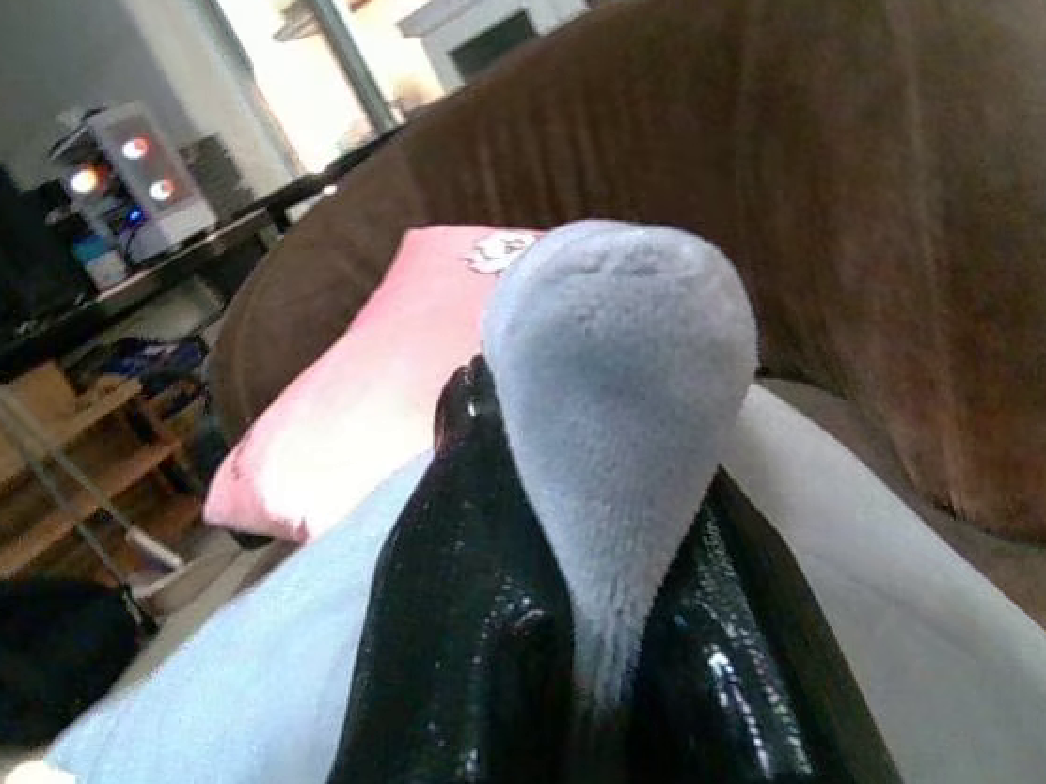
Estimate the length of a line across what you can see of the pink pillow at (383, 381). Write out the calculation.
Actual size ≈ 35.3 cm
Edge pixels: (262, 532), (505, 230)
Apparent size = √((505 - 262)² + (532 - 230)²) = 388 px
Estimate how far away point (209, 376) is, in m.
0.889
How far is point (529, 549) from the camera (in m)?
0.059
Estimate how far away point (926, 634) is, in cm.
9.5
